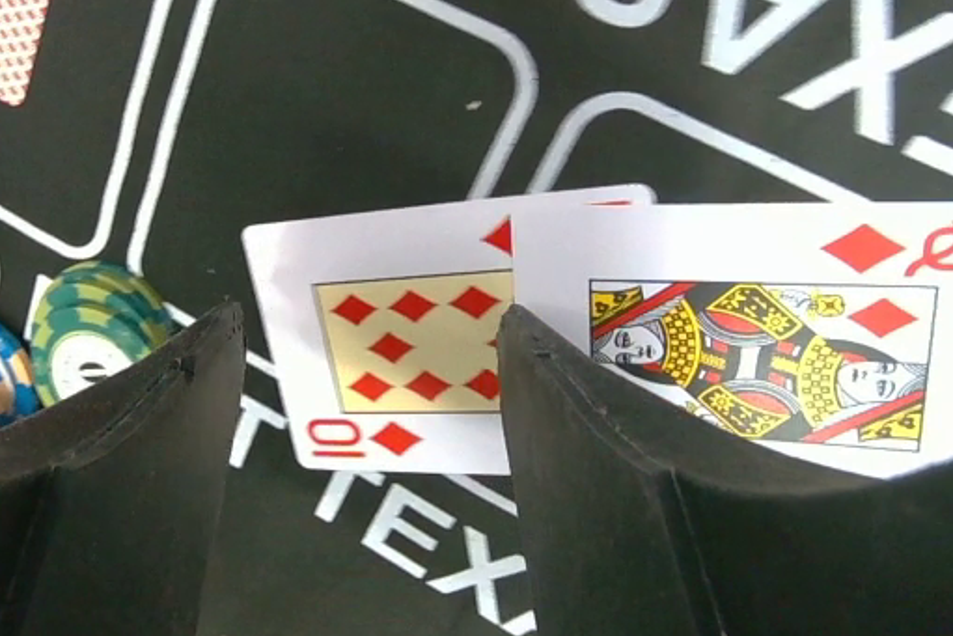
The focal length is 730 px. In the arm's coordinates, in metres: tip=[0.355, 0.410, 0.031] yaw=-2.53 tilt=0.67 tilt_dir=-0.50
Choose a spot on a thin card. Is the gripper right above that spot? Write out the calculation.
Thin card: at (385, 303)
Spot straight below the gripper: (387, 303)
Gap right in the picture ≈ 0.000 m
Gap up in the picture ≈ 0.000 m
Picture right, in the arm's axes = (cos(yaw), sin(yaw)) = (cos(-2.53), sin(-2.53)) = (-0.819, -0.574)
Picture up, in the arm's axes = (-sin(yaw), cos(yaw)) = (0.574, -0.819)
Move = gap right · picture right + gap up · picture up = 0.000 · (-0.819, -0.574) + 0.000 · (0.574, -0.819) = (0.000, 0.000) m
New position = tip + move = (0.355, 0.410) + (0.000, 0.000) = (0.355, 0.410) m
Distance to move = √(0.000² + 0.000²) = 0.000 m
Lined up (within 0.02 m)? 0.000 < 0.02, so yes
